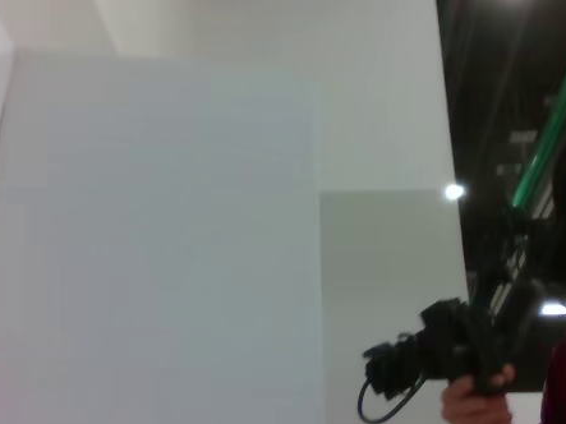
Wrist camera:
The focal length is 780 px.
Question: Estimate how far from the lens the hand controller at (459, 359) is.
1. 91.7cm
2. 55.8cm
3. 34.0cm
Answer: 1

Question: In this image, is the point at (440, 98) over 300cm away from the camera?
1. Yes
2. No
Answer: 2

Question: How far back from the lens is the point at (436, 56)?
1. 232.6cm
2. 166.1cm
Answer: 1

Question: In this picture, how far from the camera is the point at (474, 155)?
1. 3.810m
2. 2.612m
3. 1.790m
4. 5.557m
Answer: 4

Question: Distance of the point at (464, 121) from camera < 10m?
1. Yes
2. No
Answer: 1

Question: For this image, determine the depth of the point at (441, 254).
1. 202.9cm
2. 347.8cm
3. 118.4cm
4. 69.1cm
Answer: 1

